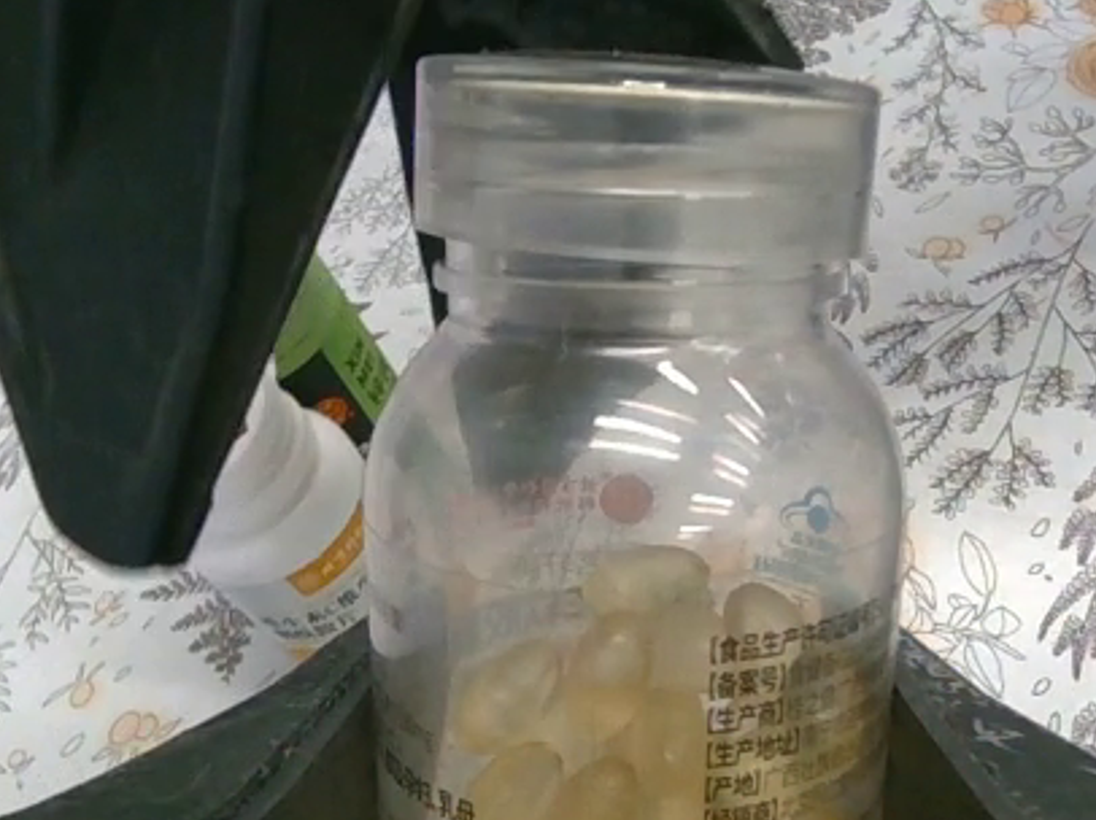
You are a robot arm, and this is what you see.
Of the round bottle cap @ (622, 160) and the white bottle, the one nearer the lens is the round bottle cap.
The round bottle cap @ (622, 160) is roughly 1.4 cm across.
The vector from the white bottle @ (282, 540) to the round bottle cap @ (622, 160) has a length of 21.1 cm.
